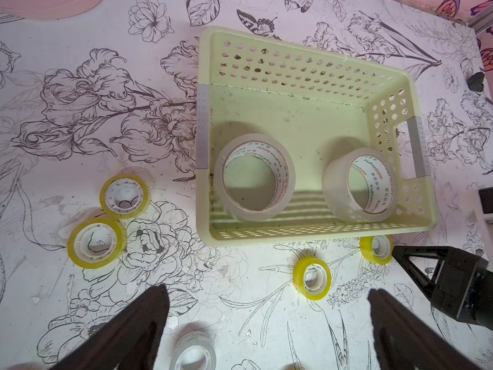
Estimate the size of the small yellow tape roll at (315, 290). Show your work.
Actual span: about 5.2 cm
Edges: (293, 275), (330, 282)
Span in the image = sqrt((330 - 293)^2 + (282 - 275)^2) = 38 px
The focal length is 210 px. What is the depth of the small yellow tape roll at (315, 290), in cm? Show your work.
Distance = focal length * actual span / span in the image = 210 * 5.2 / 38 = 28.7 cm
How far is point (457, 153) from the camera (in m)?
0.44
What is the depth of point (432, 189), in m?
0.28
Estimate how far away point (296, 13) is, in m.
0.37
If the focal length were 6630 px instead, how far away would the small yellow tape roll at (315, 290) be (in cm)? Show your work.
Distance = focal length * actual span / span in the image = 6630 * 5.2 / 38 = 907.3 cm
